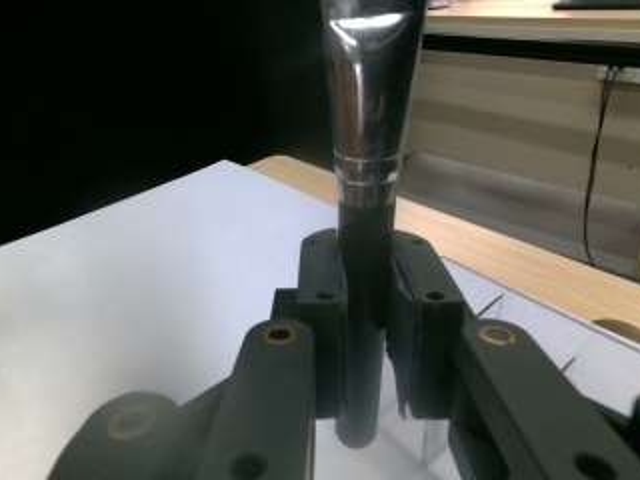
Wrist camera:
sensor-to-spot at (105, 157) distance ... 83.9 cm
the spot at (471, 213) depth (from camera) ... 176.5 cm
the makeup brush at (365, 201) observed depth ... 7.4 cm
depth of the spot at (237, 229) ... 49.5 cm
